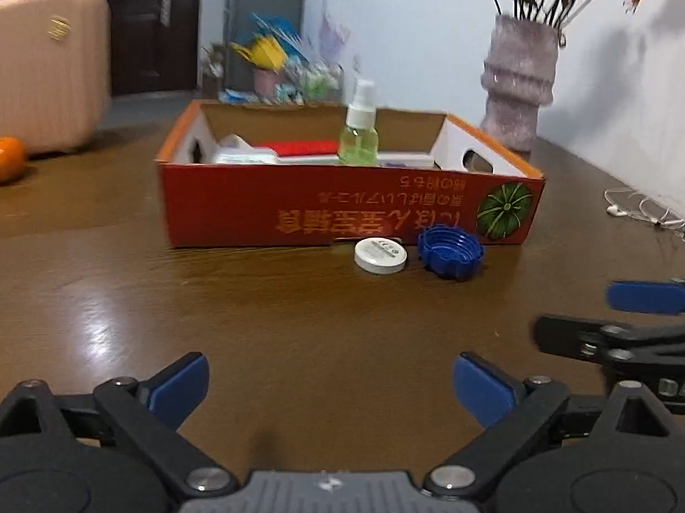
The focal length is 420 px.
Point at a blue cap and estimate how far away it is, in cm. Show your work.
Location: (451, 252)
Opposite edges: (419, 237), (478, 267)
Apparent size = √((478 - 419)² + (267 - 237)²) = 66 px
True size ≈ 5.4 cm
Depth = focal length × true size / apparent size = 420 × 5.4 / 66 = 34.4 cm
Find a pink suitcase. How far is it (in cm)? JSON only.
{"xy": [18, 63], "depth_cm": 39.3}
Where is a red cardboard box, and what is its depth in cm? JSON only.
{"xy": [214, 205], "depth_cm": 30.6}
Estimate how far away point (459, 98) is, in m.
1.205
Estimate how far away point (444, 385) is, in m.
0.230
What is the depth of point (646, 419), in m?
0.071
